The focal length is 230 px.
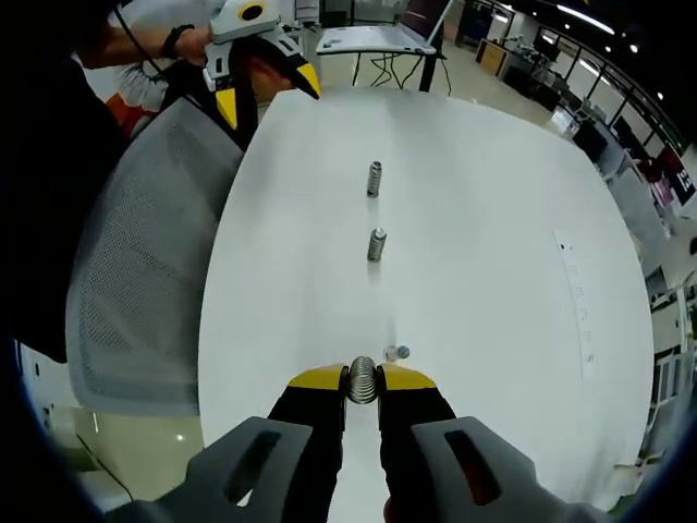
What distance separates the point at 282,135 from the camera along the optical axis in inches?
14.55

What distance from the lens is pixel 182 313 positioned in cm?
26.0

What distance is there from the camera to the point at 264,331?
0.771ft

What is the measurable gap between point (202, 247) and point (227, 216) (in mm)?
77

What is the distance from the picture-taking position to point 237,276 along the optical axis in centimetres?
25.9

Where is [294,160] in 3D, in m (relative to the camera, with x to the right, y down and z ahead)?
(-0.104, -0.173, 0.340)

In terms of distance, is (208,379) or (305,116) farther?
(305,116)

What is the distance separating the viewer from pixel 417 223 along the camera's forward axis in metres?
0.299

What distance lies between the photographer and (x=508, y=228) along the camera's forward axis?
1.009ft

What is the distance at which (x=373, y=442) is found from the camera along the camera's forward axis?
19.2 centimetres

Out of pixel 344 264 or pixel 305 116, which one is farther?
pixel 305 116

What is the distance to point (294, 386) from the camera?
84 mm

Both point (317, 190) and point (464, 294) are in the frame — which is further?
point (317, 190)

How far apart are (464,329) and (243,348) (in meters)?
0.256

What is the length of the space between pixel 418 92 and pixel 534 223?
455mm

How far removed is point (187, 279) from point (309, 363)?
0.236 meters

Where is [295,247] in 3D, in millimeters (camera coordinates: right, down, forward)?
(-77, -23, 277)

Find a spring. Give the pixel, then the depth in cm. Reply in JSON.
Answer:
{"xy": [362, 381], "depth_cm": 10.8}
